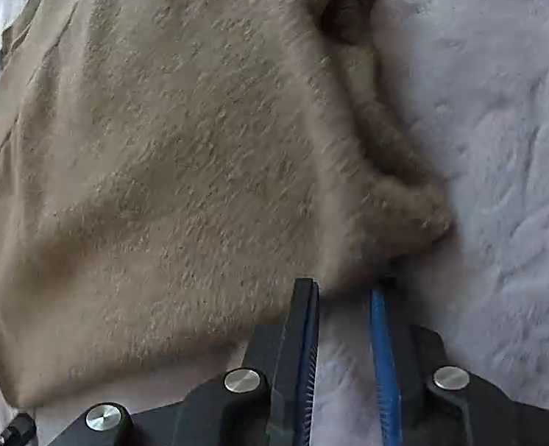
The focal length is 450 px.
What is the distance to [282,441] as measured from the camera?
0.07 metres

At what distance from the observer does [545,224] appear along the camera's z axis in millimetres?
87

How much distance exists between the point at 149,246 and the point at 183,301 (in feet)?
0.09

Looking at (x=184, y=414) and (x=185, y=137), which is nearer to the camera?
(x=184, y=414)

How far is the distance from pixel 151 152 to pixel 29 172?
0.14m

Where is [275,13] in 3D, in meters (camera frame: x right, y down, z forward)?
(-0.001, -0.062, 0.125)

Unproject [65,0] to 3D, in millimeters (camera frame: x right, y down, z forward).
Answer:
(-134, -132, 235)

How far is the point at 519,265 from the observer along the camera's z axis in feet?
0.30

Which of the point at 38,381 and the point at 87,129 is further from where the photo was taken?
the point at 38,381

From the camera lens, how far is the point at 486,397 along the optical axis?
70 millimetres

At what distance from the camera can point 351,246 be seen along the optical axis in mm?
110

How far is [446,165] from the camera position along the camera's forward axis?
0.11m

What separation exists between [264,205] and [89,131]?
115mm

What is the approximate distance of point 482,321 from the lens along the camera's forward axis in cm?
9.6

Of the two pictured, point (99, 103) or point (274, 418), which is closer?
point (274, 418)

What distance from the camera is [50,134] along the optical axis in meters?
0.24

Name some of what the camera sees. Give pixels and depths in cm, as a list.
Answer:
- sweater [174,119]: 15.7 cm
